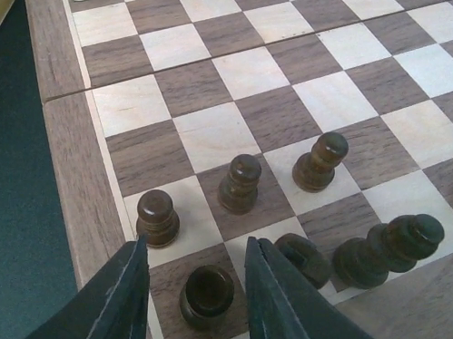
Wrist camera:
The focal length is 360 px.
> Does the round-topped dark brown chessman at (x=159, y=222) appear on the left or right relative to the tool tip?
Left
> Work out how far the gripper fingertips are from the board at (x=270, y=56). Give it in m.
0.122 m
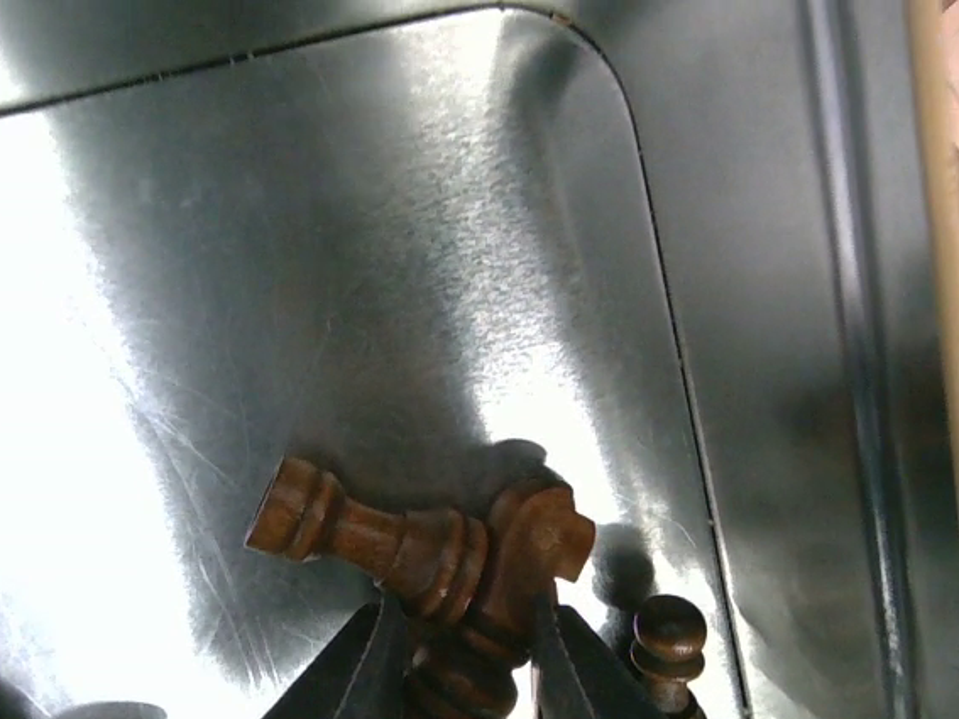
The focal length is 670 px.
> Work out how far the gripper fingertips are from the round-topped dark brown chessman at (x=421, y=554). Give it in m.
0.015 m
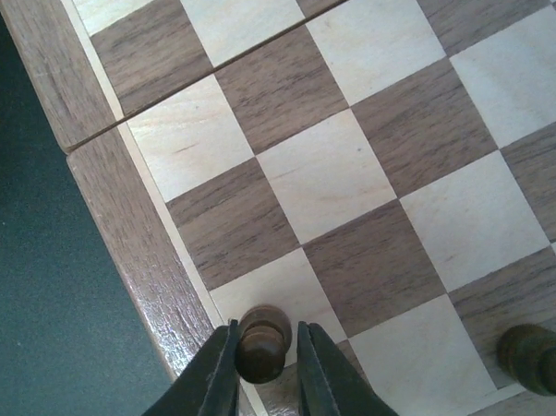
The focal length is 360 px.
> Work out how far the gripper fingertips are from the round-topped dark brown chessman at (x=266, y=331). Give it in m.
0.009 m
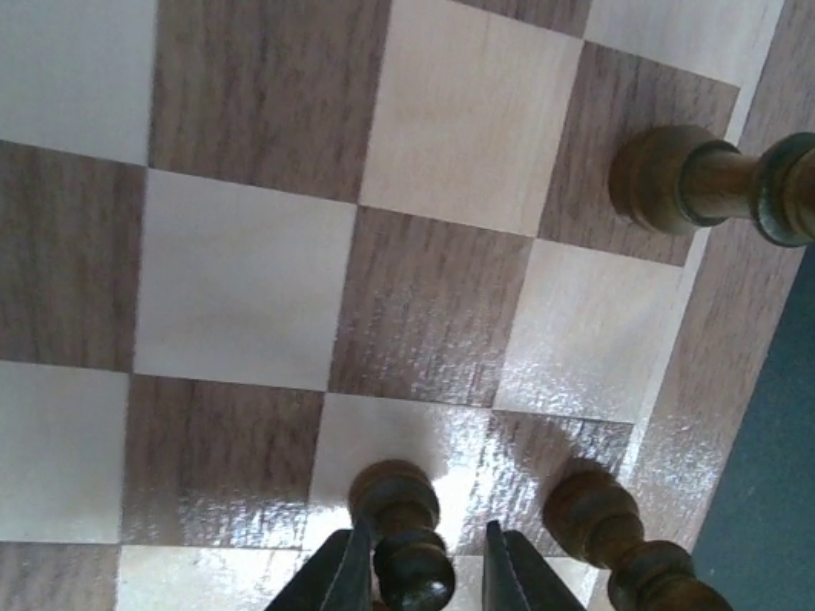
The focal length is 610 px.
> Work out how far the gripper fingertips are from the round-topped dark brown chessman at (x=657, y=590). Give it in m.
0.035 m
